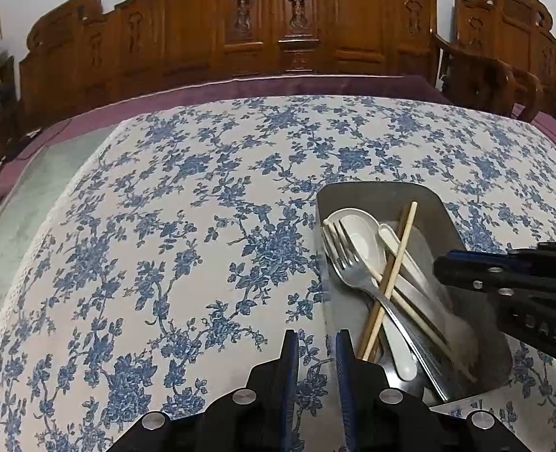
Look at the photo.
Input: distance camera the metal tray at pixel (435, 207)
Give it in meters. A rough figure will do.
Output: 0.26
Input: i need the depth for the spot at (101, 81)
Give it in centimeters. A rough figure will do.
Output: 113
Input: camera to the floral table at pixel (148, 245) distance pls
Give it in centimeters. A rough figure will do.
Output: 31
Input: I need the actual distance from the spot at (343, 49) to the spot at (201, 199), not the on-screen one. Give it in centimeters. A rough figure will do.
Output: 106
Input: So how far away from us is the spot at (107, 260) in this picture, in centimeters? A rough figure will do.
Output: 31
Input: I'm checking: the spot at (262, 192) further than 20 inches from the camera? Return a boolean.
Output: False
